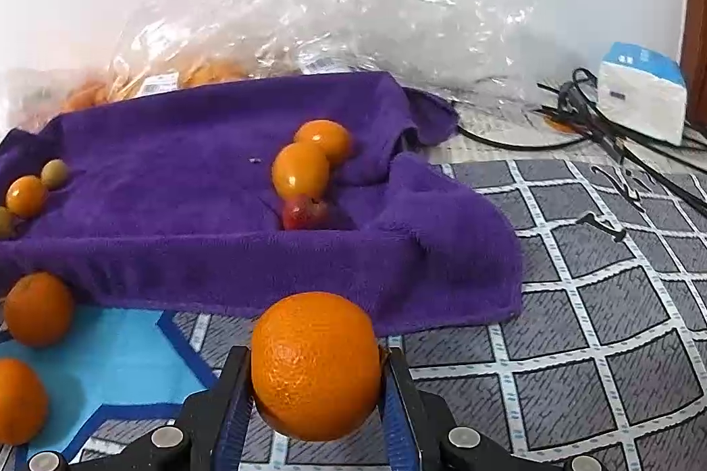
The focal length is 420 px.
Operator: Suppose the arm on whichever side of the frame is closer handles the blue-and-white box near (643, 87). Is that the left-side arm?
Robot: No
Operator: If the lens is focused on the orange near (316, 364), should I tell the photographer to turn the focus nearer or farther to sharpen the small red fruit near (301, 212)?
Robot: Farther
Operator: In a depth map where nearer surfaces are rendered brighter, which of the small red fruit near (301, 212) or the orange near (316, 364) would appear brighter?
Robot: The orange
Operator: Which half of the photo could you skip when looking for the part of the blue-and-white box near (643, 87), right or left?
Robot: Left
